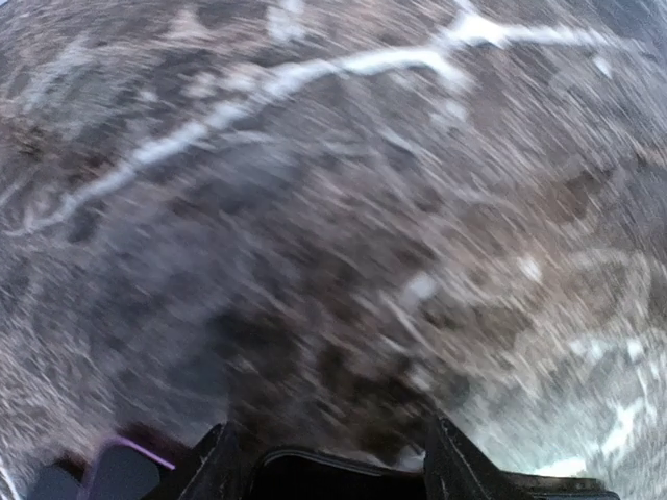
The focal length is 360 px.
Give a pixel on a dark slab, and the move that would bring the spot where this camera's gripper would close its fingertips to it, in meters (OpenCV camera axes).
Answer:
[334, 477], offset (0.000, 0.016, 0.002)

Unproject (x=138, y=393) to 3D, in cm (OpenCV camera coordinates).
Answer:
(-6.0, 4.5, 9.7)

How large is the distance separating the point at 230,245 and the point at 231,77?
2.12 inches

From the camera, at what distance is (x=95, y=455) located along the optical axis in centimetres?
9.6

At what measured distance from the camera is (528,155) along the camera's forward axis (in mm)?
100

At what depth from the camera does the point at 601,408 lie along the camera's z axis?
0.310 feet

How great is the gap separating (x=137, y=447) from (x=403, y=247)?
4.28 inches

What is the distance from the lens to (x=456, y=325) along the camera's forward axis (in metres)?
0.097

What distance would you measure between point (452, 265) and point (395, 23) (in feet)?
0.270

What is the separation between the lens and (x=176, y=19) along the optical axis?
0.342ft

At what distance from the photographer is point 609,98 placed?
101mm

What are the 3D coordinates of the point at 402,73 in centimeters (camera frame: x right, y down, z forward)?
(2.5, -5.6, 10.2)

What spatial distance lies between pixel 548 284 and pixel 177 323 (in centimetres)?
11.5

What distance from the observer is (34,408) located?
3.84 inches

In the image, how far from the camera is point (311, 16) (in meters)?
0.103
